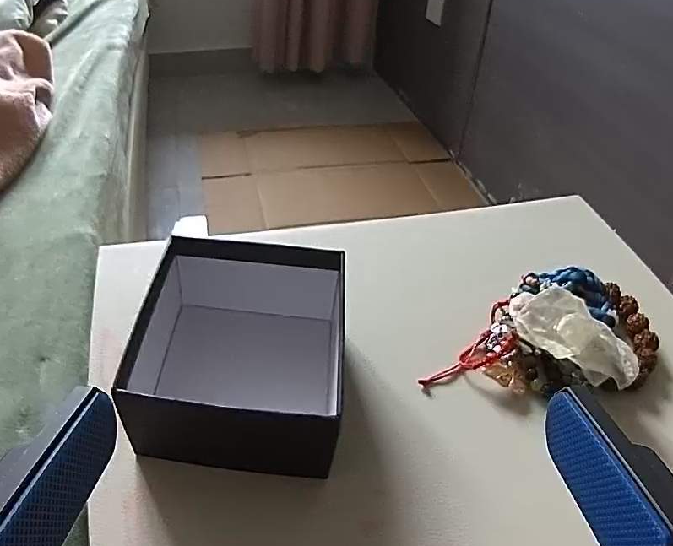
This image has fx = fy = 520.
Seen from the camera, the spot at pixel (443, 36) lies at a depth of 133 cm.
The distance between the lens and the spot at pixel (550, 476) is 26 cm.
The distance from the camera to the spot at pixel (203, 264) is 31 cm.
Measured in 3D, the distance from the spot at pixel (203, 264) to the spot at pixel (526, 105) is 96 cm.
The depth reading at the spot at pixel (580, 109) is 88 cm.
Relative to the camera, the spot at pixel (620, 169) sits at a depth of 81 cm.
